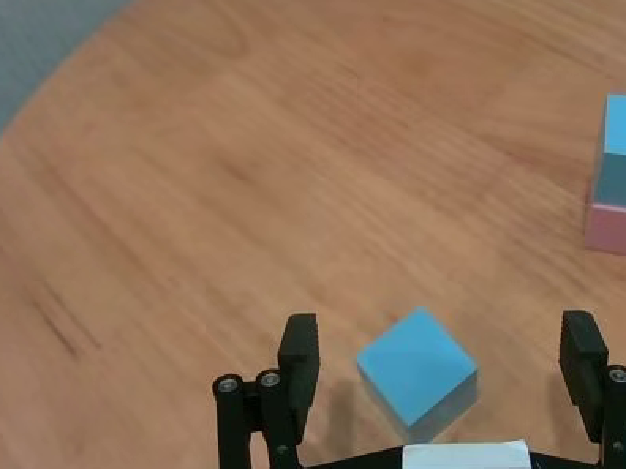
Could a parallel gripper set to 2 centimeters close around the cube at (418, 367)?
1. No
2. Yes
1
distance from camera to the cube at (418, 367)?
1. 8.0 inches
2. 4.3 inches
1
